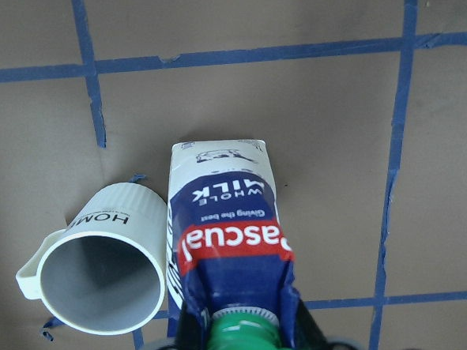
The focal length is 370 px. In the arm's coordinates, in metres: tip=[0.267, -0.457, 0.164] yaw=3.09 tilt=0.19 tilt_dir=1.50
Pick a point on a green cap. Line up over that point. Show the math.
Green cap: pixel (244, 349)
Where the gripper would land: (242, 320)
Error right in the picture ≈ 0.000 m
Error up in the picture ≈ 0.007 m (measured in the arm's xy plane; from this camera angle, the point appears below the landing spot)
Picture right, in the arm's axes = (cos(yaw), sin(yaw)) = (cos(3.09), sin(3.09)) = (-0.999, 0.052)
Picture up, in the arm's axes = (-sin(yaw), cos(yaw)) = (-0.052, -0.999)
Move = error right × picture right + error up × picture up = 0.000 × (-0.999, 0.052) + 0.007 × (-0.052, -0.999) = (0.000, -0.007) m
Goal = tip + move = (0.267, -0.457) + (0.000, -0.007) = (0.267, -0.464) m
Distance to move = √(0.000² + (-0.007)²) = 0.007 m
Lined up before moving (within 0.02 m)? 0.007 < 0.02, so yes
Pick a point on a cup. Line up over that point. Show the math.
Cup: pixel (96, 271)
Where the gripper would land: (242, 320)
Error right in the picture ≈ -0.112 m
Error up in the picture ≈ -0.051 m (measured in the arm's xy plane; from this camera angle, the point appears above the landing spot)
Picture right, in the arm's axes = (cos(yaw), sin(yaw)) = (cos(3.09), sin(3.09)) = (-0.999, 0.052)
Picture up, in the arm's axes = (-sin(yaw), cos(yaw)) = (-0.052, -0.999)
Move = error right × picture right + error up × picture up = -0.112 × (-0.999, 0.052) + (-0.051) × (-0.052, -0.999) = (0.115, 0.045) m
Goal = tip + move = (0.267, -0.457) + (0.115, 0.045) = (0.382, -0.412) m
Distance to move = √(0.115² + 0.045²) = 0.123 m
Lined up before moving (within 0.02 m)? 0.123 ≥ 0.02, so no
